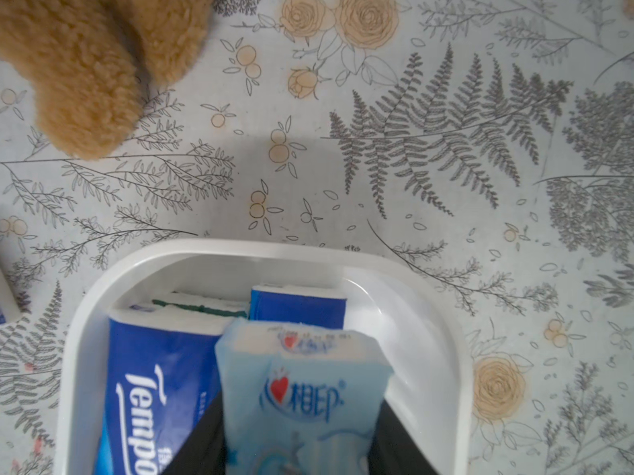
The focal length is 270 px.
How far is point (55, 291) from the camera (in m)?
0.170
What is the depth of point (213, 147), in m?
0.170
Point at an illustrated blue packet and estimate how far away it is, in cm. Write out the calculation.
Pixel: (305, 377)
Opposite edges: (222, 397), (383, 397)
Span in pixels = 383 − 222 = 161 px
True span ≈ 4.2 cm
Distance = focal length × true span ÷ span in pixels = 270 × 4.2 ÷ 161 = 7.0 cm
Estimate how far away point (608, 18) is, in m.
0.173
